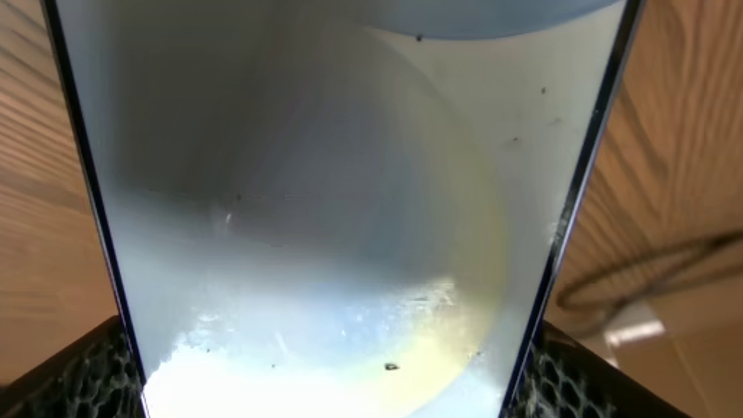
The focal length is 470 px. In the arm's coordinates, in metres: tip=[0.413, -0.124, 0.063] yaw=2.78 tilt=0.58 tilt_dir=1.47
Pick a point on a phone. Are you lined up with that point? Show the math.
Phone: at (338, 70)
Spot straight below the gripper: (330, 340)
Offset right in the picture: about 0.006 m
Offset up in the picture: about 0.050 m
Picture right, in the arm's axes = (cos(yaw), sin(yaw)) = (cos(2.78), sin(2.78)) = (-0.935, 0.354)
Picture up, in the arm's axes = (-sin(yaw), cos(yaw)) = (-0.354, -0.935)
Move = offset right * picture right + offset up * picture up = 0.006 * (-0.935, 0.354) + 0.050 * (-0.354, -0.935) = (-0.023, -0.045) m
Target = tip + move = (0.413, -0.124) + (-0.023, -0.045) = (0.390, -0.169) m
Distance to move = sqrt((-0.023)^2 + (-0.045)^2) = 0.051 m
Lined up (within 0.02 m)? 0.051 >= 0.02, so no
